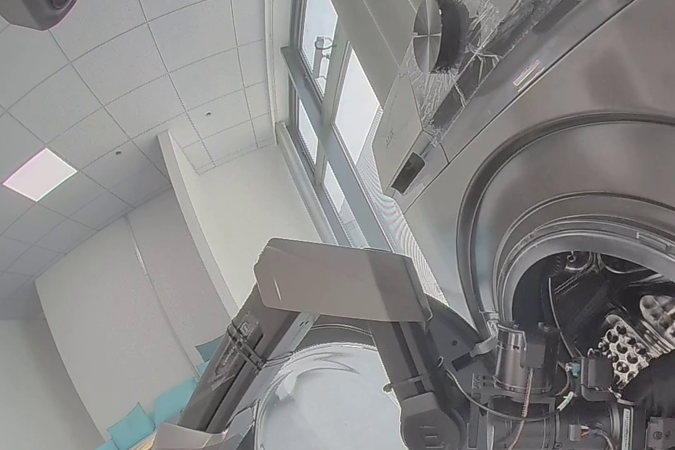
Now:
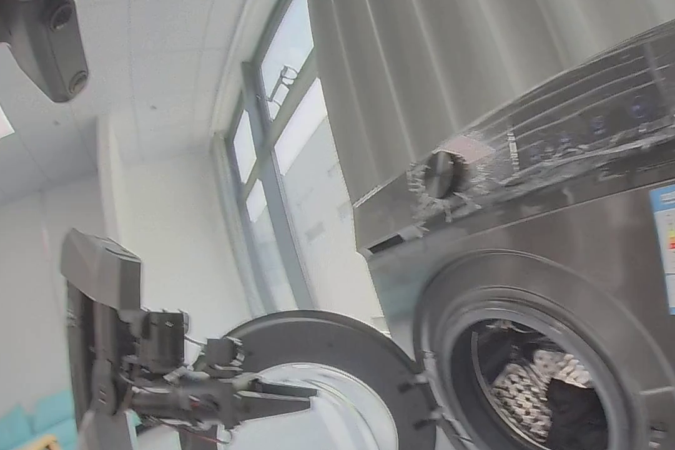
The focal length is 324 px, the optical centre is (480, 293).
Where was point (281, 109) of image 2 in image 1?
[328, 81]
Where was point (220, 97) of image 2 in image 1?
[271, 88]
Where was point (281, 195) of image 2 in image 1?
[352, 171]
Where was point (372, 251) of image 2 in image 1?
[400, 191]
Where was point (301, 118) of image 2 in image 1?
[350, 85]
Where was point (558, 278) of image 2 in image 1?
[672, 149]
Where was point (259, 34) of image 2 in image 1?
[289, 18]
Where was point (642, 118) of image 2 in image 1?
out of view
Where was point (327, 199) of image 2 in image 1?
hidden
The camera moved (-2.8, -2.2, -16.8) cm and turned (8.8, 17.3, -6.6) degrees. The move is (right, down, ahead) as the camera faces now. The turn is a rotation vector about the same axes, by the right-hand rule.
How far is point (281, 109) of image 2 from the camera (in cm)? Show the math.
Match in image 1: (328, 81)
Lens distortion: too large to triangulate
Depth by eye ≈ 198.5 cm
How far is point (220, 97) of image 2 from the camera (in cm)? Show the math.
Match in image 1: (271, 88)
Lens distortion: too large to triangulate
Depth by eye ≈ 232.4 cm
